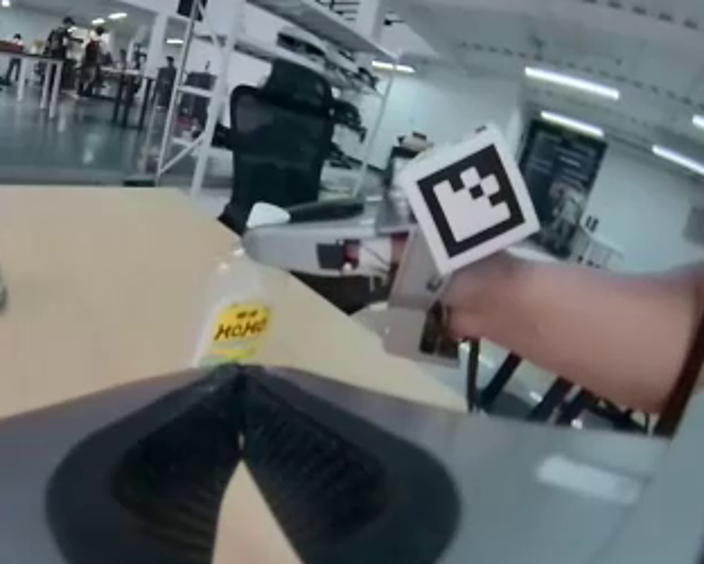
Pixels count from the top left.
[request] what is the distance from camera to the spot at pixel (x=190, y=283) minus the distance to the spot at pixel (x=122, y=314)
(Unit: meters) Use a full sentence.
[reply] The depth gap between the spot at pixel (x=122, y=314) and the farther spot at pixel (x=190, y=283) is 0.119 m.
